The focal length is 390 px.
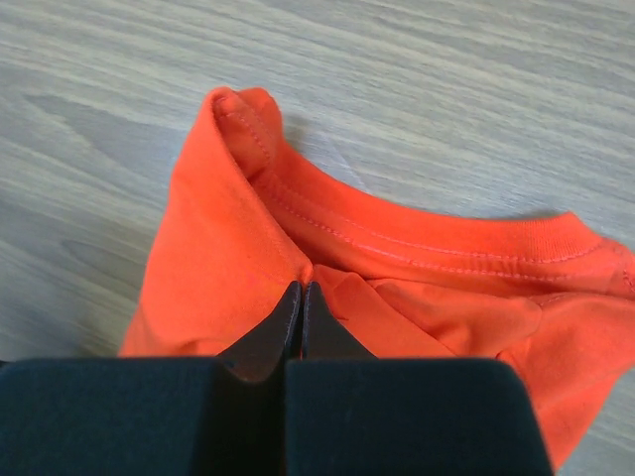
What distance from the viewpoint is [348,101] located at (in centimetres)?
19.5

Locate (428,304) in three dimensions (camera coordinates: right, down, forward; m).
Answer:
(0.049, 0.030, 0.178)

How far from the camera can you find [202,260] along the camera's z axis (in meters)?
0.169

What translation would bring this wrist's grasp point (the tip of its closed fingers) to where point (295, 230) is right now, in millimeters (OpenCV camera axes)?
(-6, -24, 47)

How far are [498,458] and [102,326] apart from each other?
9.46 inches

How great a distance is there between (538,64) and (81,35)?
9.56 inches

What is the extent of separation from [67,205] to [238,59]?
0.423 ft

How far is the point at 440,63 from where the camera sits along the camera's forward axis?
0.614 feet

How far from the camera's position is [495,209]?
7.29 inches

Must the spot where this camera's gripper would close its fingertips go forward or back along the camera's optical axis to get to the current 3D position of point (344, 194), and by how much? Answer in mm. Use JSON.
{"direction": "forward", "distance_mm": 45}

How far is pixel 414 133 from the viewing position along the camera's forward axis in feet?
0.624

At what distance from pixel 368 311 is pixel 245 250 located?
6.4 cm

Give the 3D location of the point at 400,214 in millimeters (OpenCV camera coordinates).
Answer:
(39, -12, 190)

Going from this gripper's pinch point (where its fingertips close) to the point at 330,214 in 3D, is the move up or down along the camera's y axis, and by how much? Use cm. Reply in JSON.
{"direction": "up", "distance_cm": 3.2}

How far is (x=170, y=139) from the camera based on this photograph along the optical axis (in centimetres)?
21.2

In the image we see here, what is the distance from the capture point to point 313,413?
31 mm

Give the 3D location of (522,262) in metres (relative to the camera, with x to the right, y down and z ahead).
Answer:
(0.093, 0.010, 0.178)

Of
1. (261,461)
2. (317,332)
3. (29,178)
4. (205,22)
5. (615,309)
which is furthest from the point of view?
(29,178)

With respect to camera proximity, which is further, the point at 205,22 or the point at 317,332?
the point at 205,22

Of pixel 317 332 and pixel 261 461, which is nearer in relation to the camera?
pixel 261 461

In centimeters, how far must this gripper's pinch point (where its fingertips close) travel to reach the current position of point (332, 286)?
3.7

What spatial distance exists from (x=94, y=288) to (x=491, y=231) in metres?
0.216

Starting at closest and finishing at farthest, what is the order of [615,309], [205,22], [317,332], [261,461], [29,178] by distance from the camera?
[261,461], [317,332], [615,309], [205,22], [29,178]

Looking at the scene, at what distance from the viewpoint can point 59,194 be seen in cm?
22.4

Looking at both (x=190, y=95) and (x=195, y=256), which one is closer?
(x=195, y=256)

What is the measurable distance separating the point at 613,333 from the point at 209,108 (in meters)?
0.195

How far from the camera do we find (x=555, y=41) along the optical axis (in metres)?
0.178
